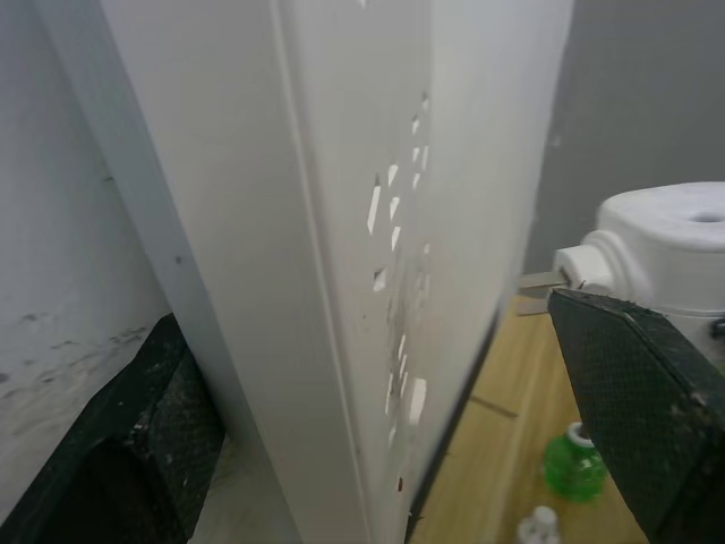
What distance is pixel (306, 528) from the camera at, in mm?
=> Roughly 90 mm
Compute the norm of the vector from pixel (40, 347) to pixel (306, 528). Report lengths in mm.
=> Roughly 60 mm
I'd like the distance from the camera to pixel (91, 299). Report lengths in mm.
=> Roughly 74 mm
